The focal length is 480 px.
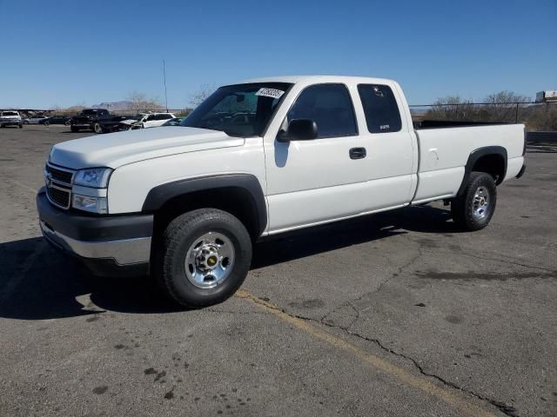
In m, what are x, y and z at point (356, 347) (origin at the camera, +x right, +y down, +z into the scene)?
(0.55, 0.97, 3.37)

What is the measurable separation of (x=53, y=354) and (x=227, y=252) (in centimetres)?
148

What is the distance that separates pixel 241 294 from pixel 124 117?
3438cm

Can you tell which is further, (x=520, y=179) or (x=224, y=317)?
(x=520, y=179)

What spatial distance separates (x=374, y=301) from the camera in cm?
416

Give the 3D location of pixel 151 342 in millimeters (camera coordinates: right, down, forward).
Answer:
(-907, 963, 3445)

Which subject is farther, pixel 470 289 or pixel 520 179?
pixel 520 179

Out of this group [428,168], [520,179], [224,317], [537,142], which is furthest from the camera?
[537,142]

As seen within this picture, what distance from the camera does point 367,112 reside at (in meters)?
5.00

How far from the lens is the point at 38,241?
6020 mm

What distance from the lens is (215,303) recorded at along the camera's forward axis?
4.07m

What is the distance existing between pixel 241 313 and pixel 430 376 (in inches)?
62.5

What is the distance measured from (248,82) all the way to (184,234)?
2204 millimetres

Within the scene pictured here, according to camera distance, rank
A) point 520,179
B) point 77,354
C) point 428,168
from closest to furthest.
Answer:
point 77,354 < point 428,168 < point 520,179

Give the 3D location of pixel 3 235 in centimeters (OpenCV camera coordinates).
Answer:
(-360, 36, 631)

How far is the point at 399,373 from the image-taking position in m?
3.03

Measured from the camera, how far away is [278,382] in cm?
294

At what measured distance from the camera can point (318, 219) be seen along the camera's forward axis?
4.62 meters

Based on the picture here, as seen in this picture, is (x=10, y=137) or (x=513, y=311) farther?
(x=10, y=137)

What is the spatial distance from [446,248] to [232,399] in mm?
3783

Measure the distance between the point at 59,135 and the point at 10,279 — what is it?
3211 centimetres

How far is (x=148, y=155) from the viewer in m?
3.59

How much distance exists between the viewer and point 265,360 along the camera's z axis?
126 inches
